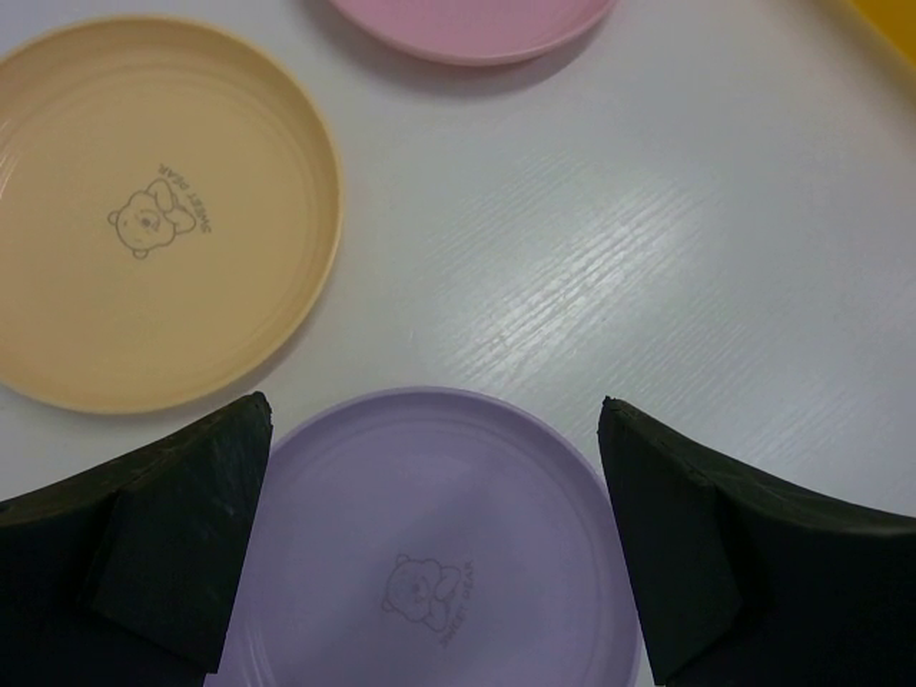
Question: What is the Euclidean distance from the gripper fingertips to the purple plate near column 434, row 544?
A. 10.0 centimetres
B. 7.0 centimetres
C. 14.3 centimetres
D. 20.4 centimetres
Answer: C

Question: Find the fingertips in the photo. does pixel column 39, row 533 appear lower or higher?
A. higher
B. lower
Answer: B

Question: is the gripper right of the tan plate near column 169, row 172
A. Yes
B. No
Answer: A

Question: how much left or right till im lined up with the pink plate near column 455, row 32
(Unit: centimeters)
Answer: 0.5 centimetres right.

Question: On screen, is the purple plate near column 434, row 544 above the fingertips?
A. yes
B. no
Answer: B

